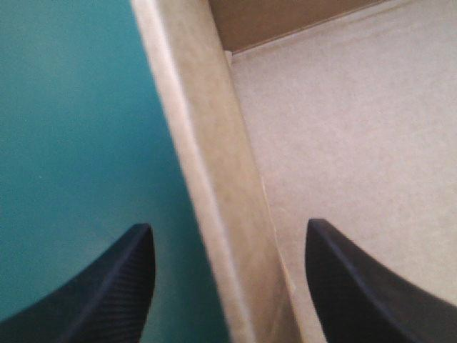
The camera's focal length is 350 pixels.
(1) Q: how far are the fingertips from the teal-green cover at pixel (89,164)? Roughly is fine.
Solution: 88 mm
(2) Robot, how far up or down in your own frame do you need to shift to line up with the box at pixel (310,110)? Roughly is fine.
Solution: up 34 mm
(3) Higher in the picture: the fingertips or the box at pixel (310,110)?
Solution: the box at pixel (310,110)
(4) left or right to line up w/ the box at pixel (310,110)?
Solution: right
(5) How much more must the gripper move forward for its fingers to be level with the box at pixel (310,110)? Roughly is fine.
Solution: 53 mm
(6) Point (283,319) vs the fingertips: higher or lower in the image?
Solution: lower
